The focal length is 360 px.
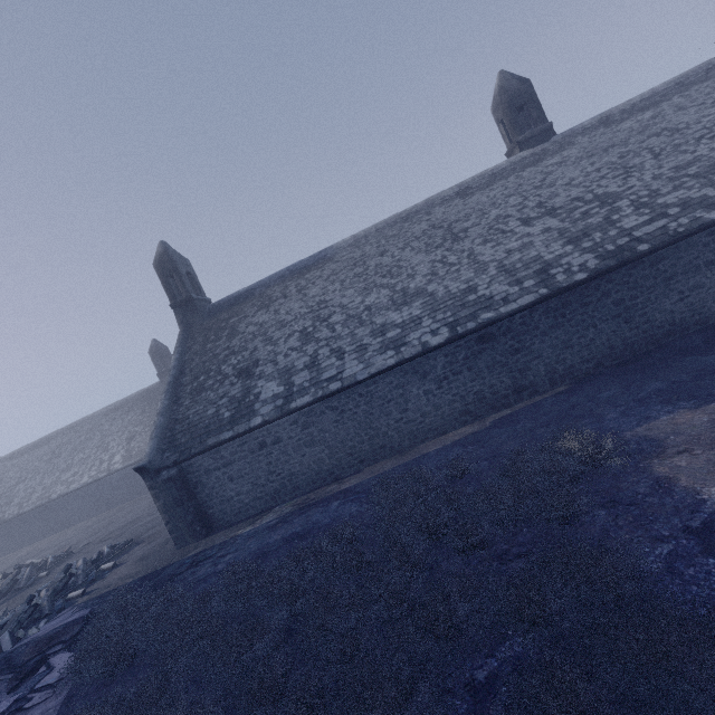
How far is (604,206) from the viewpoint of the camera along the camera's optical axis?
42.0 ft

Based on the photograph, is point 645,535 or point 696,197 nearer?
point 645,535

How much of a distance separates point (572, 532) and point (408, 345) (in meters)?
7.56

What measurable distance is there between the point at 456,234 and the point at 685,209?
7.28 m

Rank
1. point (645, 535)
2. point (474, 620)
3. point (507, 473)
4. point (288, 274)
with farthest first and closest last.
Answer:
point (288, 274)
point (507, 473)
point (645, 535)
point (474, 620)

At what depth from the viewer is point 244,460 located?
41.2 ft

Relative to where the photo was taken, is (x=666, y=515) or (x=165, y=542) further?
(x=165, y=542)

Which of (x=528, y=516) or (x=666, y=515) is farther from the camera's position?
(x=528, y=516)

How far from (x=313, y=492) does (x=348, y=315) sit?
665cm

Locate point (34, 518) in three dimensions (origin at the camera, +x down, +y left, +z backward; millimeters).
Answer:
(14217, 28484, -31484)

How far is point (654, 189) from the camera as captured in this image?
1246 centimetres

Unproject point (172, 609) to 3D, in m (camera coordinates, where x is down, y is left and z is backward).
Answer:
(5.36, 3.94, -7.61)

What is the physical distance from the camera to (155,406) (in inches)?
1337

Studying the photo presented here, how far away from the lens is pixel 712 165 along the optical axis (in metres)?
12.2

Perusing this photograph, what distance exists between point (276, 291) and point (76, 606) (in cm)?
1358

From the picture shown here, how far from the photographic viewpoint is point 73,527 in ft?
98.6

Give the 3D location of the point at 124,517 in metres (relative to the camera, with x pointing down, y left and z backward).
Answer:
(10.64, 15.45, -23.72)

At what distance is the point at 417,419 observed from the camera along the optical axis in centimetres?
1197

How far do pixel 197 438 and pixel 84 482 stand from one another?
86.9 ft

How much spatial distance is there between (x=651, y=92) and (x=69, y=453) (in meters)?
49.7

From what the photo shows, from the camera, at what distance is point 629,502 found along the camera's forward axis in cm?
543

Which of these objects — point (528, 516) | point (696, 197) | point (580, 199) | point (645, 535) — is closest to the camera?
point (645, 535)

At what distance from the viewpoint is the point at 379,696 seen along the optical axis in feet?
12.1
